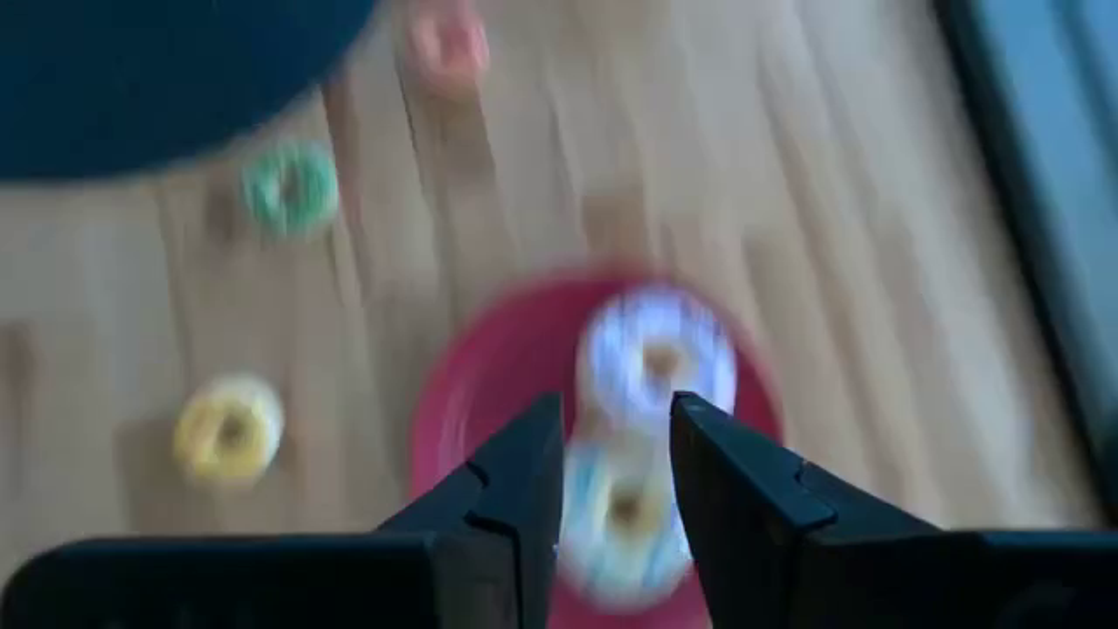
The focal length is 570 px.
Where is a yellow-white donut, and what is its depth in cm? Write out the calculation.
Pixel: (231, 420)
Edge pixels: (227, 376), (227, 486)
Apparent size = 486 - 376 = 110 px
Real size ≈ 5.6 cm
Distance from the camera = focal length * real size / apparent size = 570 * 5.6 / 110 = 29.0 cm
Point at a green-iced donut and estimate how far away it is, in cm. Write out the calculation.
Pixel: (289, 182)
Edge pixels: (243, 190), (338, 190)
Apparent size = 338 - 243 = 95 px
Real size ≈ 5.0 cm
Distance from the camera = focal length * real size / apparent size = 570 * 5.0 / 95 = 30.0 cm
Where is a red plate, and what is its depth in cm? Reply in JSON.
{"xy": [507, 364], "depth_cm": 31.4}
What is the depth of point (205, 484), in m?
0.288
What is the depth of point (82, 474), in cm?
28.0
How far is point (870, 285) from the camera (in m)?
0.353
